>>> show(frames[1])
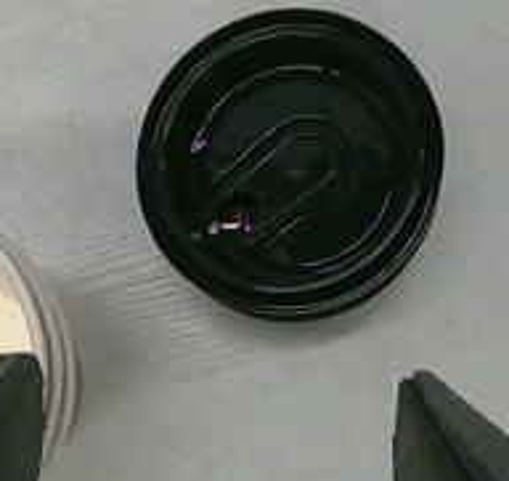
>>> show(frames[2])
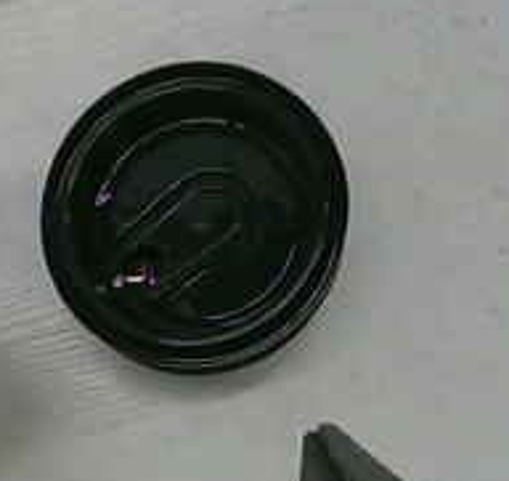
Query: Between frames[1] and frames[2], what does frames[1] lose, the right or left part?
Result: Right
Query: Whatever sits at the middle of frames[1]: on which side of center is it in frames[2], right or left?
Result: Left
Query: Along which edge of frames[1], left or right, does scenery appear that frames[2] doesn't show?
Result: Left
